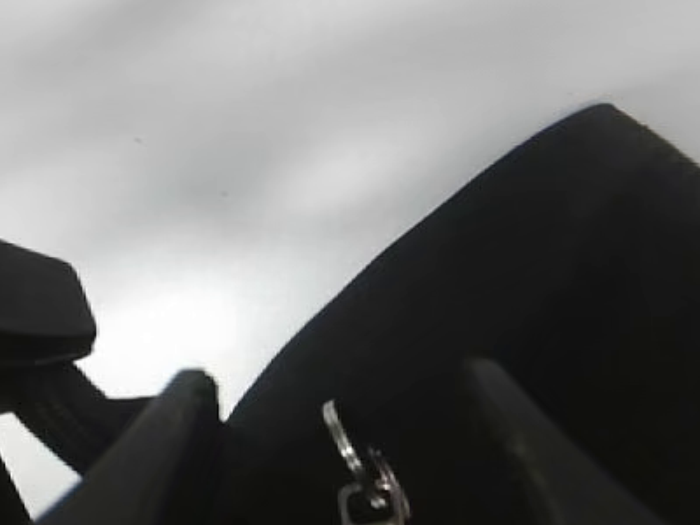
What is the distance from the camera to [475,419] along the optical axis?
104 millimetres

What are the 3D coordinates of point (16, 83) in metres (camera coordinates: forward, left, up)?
(0.289, 0.112, 0.060)

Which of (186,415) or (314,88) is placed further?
(314,88)

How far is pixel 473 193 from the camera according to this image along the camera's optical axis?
26.9cm

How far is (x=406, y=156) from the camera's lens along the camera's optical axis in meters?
0.274

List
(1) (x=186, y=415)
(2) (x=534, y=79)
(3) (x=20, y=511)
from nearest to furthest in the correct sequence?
(1) (x=186, y=415) → (2) (x=534, y=79) → (3) (x=20, y=511)

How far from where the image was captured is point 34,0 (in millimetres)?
285

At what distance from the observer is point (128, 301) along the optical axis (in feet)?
0.964

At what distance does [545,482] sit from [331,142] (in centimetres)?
20.1

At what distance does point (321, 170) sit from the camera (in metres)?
0.279

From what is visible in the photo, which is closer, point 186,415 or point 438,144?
point 186,415

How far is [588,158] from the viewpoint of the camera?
0.851 ft

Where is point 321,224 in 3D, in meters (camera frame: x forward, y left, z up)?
(0.281, 0.009, 0.012)

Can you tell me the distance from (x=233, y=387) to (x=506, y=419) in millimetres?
203

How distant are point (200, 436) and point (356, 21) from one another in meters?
0.195

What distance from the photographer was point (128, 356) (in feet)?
0.970

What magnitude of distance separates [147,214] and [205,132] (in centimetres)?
3.4

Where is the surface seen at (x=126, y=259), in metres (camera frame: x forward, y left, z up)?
(0.292, 0.076, 0.001)

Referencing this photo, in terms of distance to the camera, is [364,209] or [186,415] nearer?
[186,415]

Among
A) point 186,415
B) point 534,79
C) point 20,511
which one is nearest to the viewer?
point 186,415

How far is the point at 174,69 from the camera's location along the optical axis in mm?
281

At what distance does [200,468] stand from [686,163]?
0.660 feet

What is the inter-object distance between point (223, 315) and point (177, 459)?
19.9cm
